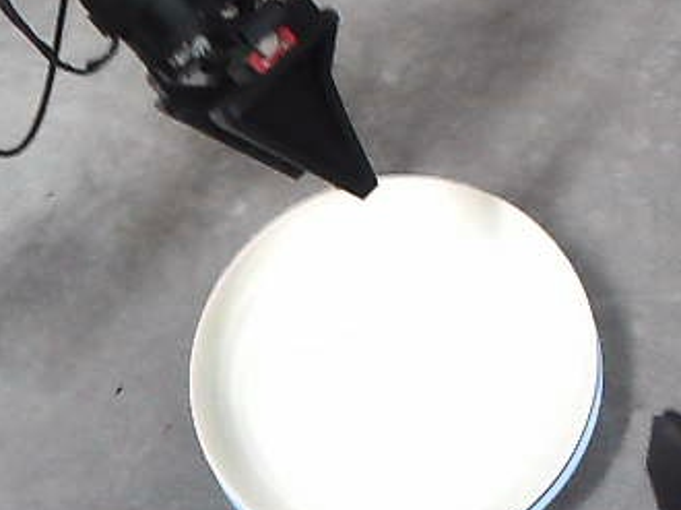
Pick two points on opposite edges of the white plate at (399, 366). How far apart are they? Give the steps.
True size ≈ 19.9 cm
Edges: (197, 426), (594, 327)
Apparent size = √((594 - 197)² + (426 - 327)²) = 409 px
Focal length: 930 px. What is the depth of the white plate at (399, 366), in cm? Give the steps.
Distance from the camera = focal length · true size / apparent size = 930 · 19.9 / 409 = 45.2 cm
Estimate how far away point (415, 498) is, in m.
0.43
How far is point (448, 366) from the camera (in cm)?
46.5
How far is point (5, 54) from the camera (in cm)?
75.8
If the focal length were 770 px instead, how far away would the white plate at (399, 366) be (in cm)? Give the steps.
Distance from the camera = focal length · true size / apparent size = 770 · 19.9 / 409 = 37.5 cm
